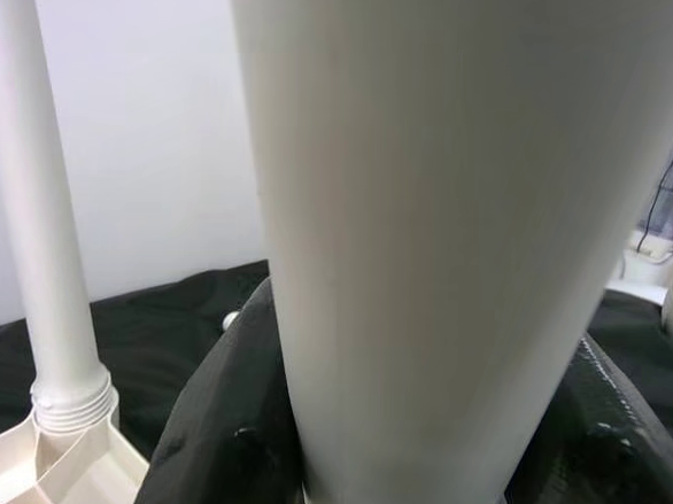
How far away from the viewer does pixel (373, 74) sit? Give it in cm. 4.6 cm
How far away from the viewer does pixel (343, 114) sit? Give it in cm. 4.9 cm
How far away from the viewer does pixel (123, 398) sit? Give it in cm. 41.3 cm
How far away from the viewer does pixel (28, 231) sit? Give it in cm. 35.1 cm
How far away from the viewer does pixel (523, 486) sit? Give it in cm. 6.2 cm
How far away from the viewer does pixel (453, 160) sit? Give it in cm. 4.8 cm
